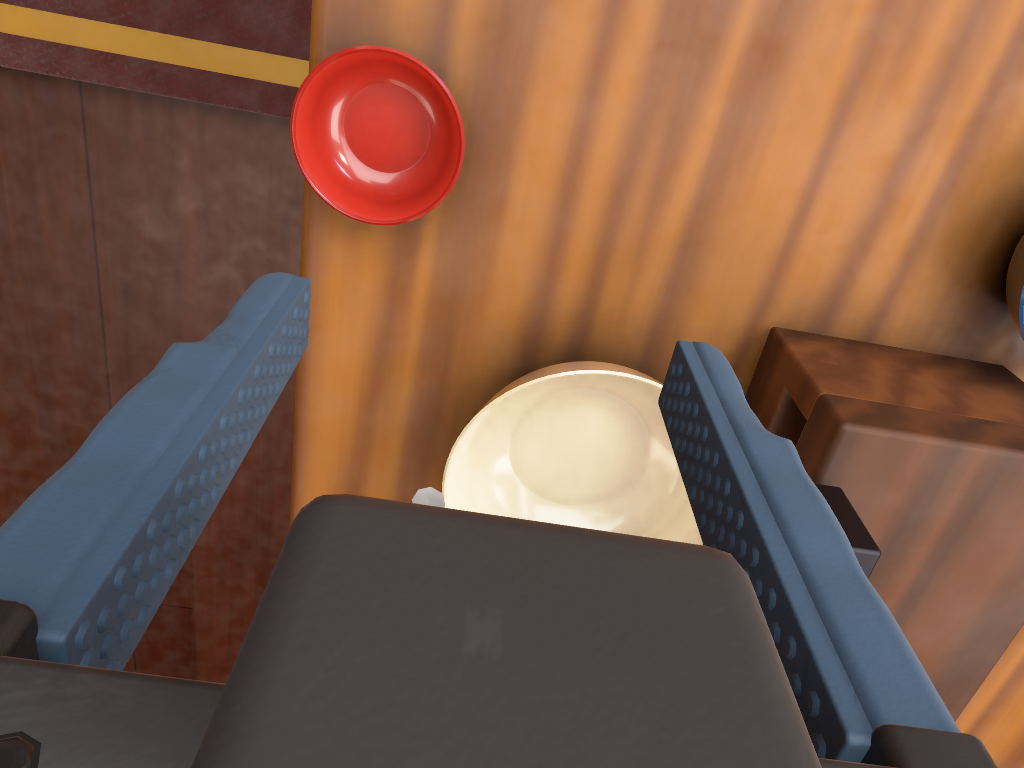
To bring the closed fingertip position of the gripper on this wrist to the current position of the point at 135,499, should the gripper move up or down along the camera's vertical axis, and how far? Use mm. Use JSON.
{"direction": "down", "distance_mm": 24}

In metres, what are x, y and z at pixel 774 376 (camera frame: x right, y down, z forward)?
(0.161, -0.005, 0.459)

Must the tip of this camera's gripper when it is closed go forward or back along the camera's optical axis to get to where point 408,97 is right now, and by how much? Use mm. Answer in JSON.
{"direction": "forward", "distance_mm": 238}

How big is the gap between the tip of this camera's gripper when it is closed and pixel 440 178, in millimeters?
267

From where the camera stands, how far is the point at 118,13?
1079 mm

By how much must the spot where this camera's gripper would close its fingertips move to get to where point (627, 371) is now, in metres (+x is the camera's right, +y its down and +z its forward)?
(0.072, 0.002, 0.269)

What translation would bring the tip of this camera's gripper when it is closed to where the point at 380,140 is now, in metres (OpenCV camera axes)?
(-0.069, -0.127, 0.249)

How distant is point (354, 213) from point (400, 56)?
85mm

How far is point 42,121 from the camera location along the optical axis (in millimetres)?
1178

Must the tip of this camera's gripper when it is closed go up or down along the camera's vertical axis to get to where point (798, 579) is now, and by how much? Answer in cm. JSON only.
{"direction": "down", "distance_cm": 3.6}

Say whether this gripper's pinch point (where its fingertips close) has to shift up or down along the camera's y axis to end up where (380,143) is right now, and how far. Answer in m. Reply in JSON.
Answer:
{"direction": "up", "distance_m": 0.125}

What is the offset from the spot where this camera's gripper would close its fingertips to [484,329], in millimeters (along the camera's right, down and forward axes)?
(-13, -26, 312)

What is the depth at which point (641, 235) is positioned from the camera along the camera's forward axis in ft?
1.476

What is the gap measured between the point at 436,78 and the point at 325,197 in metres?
0.086

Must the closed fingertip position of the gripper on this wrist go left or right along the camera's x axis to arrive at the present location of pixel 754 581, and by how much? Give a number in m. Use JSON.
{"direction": "right", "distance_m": 0.039}

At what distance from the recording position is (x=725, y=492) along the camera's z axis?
12.3cm

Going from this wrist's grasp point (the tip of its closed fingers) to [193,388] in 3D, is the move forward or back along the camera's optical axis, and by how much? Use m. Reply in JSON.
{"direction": "back", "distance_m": 0.054}

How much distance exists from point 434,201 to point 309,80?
85 millimetres

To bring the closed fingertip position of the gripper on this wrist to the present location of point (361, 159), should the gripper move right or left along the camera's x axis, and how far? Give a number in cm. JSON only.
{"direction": "left", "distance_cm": 8.0}

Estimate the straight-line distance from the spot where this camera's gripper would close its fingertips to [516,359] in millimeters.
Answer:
322
